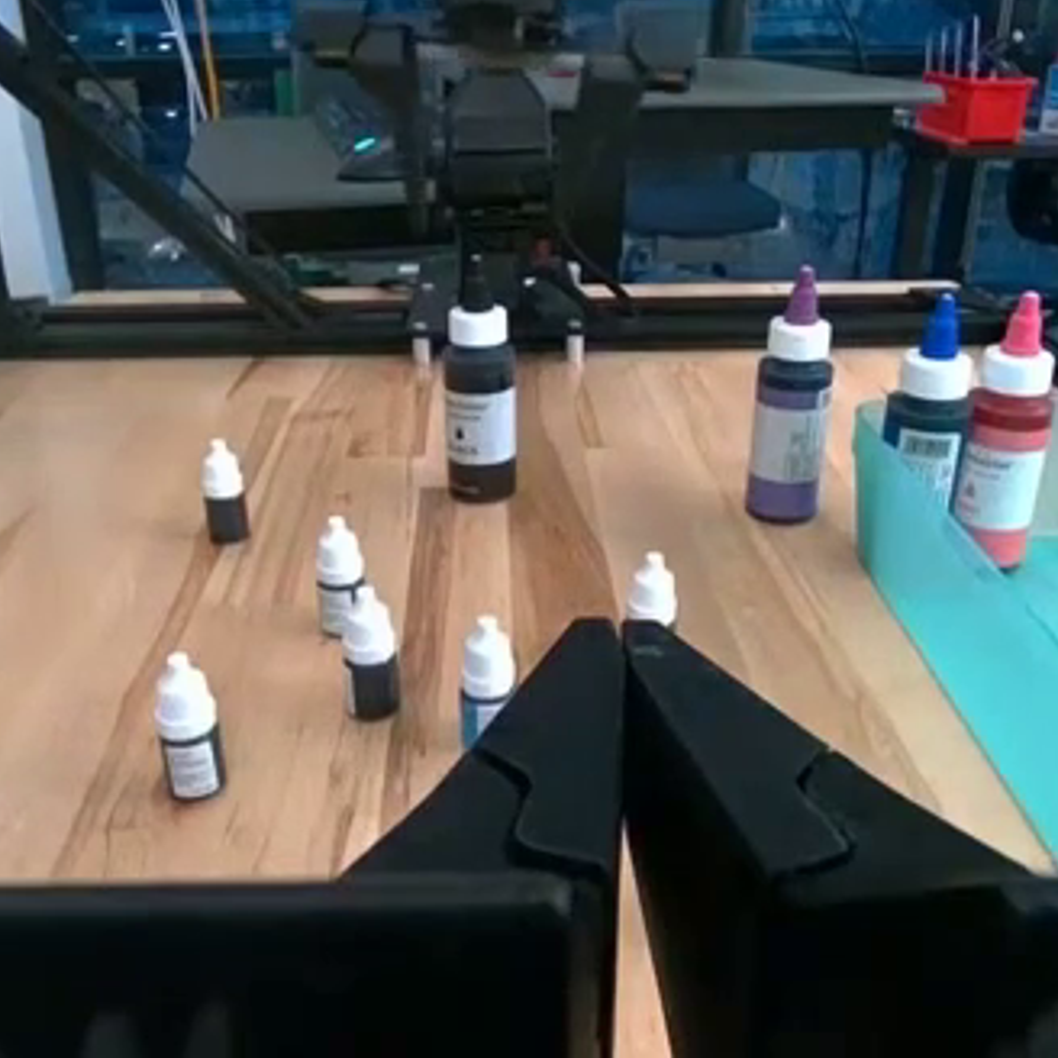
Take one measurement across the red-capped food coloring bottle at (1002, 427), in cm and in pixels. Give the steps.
Real size ≈ 3.4 cm
Edges: (970, 422), (1050, 436)
Apparent size = sqrt((1050 - 970)^2 + (436 - 422)^2) = 81 px
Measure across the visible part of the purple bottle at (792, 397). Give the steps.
Real size ≈ 12.0 cm
Edges: (780, 522), (806, 268)
Apparent size = sqrt((806 - 780)^2 + (522 - 268)^2) = 255 px
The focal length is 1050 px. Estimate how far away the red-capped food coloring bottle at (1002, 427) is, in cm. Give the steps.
Depth = focal length * real size / apparent size = 1050 * 3.4 / 81 = 44.1 cm
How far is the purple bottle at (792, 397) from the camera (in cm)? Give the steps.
Depth = focal length * real size / apparent size = 1050 * 12.0 / 255 = 49.4 cm
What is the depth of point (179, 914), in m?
0.034
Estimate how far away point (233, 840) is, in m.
0.317
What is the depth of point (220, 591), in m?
0.450
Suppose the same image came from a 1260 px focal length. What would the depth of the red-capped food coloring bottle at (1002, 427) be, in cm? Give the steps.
Depth = focal length * real size / apparent size = 1260 * 3.4 / 81 = 52.9 cm
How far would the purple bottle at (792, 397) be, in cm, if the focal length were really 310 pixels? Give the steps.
Depth = focal length * real size / apparent size = 310 * 12.0 / 255 = 14.6 cm
